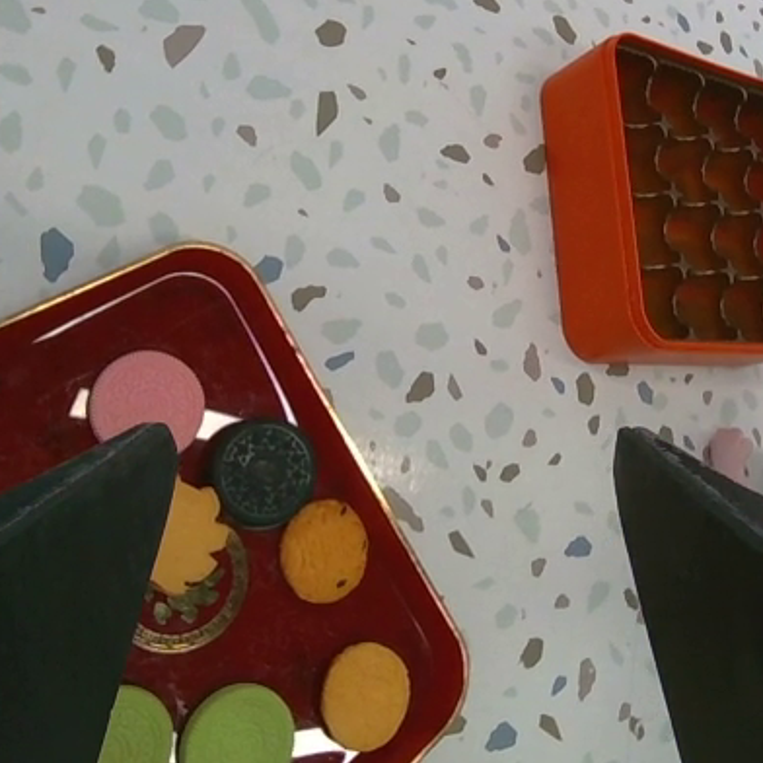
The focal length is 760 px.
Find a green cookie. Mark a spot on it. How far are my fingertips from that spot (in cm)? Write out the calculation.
Where the fingertips would meet: pixel (392, 443), depth ≈ 14.8 cm
Green cookie: pixel (238, 738), depth ≈ 29.2 cm
Forward = object depth - fingertip depth = 29.2 - 14.8 = 14.4 cm
Right of the fingertips ≈ -6.8 cm
Down from the fingertips ≈ 13.9 cm
Straight-line distance = √(forward² + right² + down²) = √(14.4² + (-6.8)² + 13.9²) = 21.1 cm
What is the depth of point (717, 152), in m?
0.482
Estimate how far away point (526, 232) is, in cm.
43.9
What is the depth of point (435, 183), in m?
0.411
